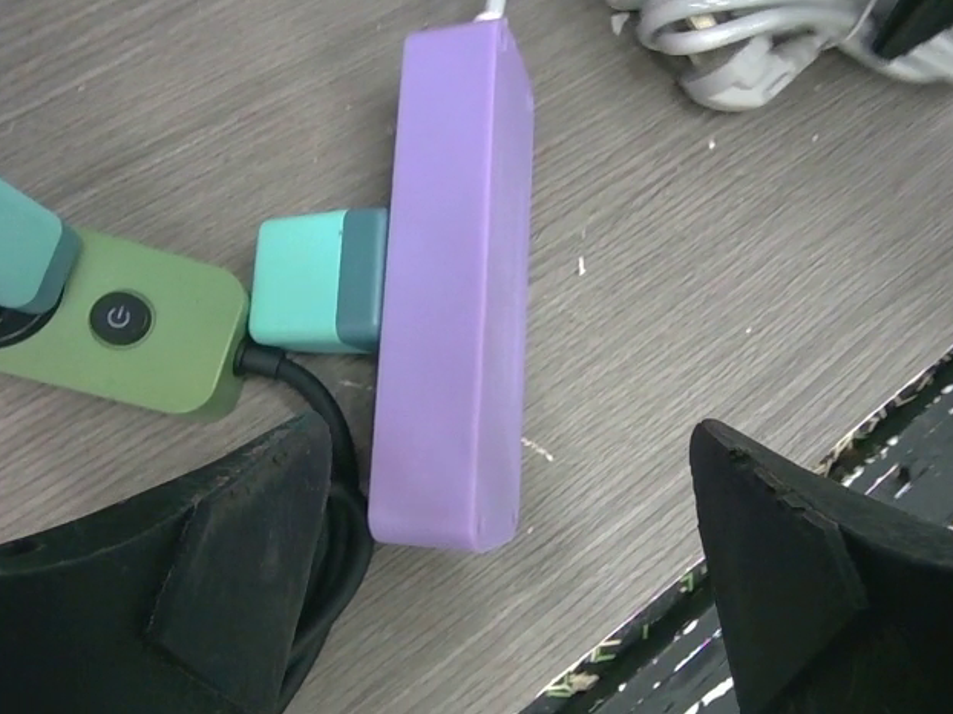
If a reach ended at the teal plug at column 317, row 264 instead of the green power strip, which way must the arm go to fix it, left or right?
left
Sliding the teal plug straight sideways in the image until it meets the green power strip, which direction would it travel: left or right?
left
